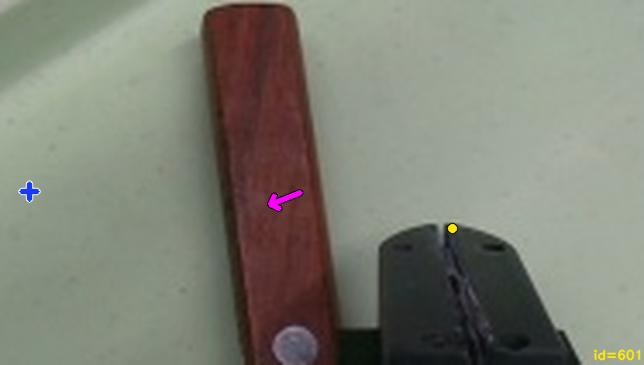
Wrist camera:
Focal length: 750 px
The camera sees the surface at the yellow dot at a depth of 9.9 centimeters.
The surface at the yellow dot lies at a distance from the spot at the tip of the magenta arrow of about 3.2 centimeters.
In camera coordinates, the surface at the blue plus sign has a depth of 12.4 centimeters.
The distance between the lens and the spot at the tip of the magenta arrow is 11.8 centimeters.
